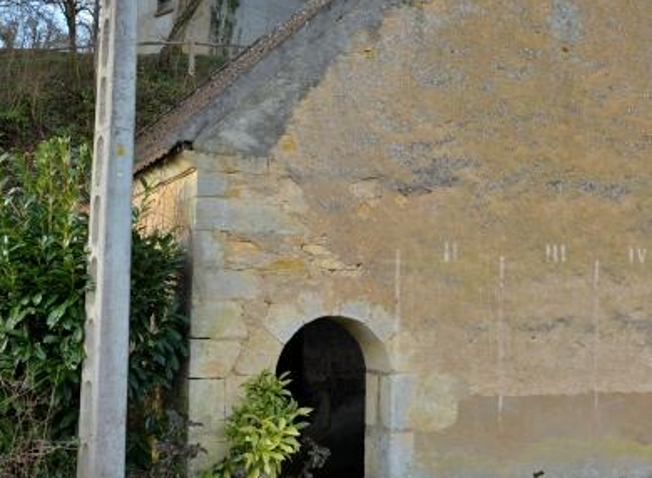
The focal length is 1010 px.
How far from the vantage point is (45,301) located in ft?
25.4

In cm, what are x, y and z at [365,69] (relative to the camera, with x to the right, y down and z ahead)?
(35, -150, 887)

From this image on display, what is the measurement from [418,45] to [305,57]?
3.76 feet

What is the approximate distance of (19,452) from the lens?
7.12 meters

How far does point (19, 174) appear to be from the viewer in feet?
28.3

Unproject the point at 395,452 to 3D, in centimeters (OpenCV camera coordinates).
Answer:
(59, 182, 877)

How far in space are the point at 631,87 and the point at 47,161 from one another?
5698 mm

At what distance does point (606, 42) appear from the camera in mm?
9992

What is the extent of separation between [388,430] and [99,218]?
315cm

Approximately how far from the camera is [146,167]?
369 inches

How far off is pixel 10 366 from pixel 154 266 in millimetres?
1300

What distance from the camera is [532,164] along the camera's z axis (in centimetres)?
954

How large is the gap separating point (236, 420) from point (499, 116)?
371 centimetres

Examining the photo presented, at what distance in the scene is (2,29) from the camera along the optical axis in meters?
19.4

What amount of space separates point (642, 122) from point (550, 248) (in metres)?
1.72

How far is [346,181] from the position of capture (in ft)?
28.5

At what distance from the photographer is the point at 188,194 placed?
8428 millimetres

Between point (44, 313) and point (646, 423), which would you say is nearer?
point (44, 313)

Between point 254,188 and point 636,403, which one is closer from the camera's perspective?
point 254,188

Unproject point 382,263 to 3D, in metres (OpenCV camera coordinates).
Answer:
(0.49, 0.21, 8.79)

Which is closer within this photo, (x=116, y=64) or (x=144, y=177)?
(x=116, y=64)
